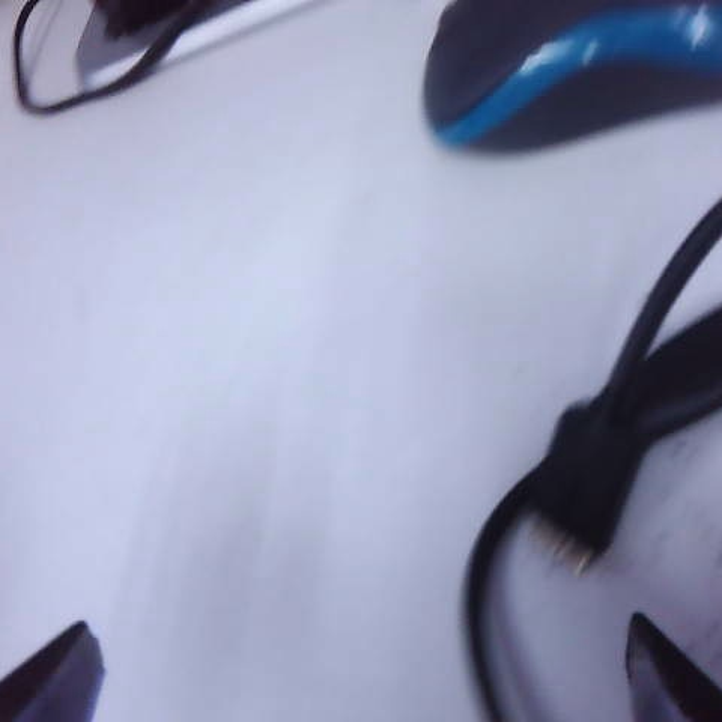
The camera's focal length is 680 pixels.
* **camera range to the blue-and-black mouse near (615, 62) (mm):** 147
* **the blue-and-black mouse near (615, 62) L/R of the fingertips:** right
* **the blue-and-black mouse near (615, 62) vert. offset from the gripper's centerline, wrist cam (mm):** up: 59
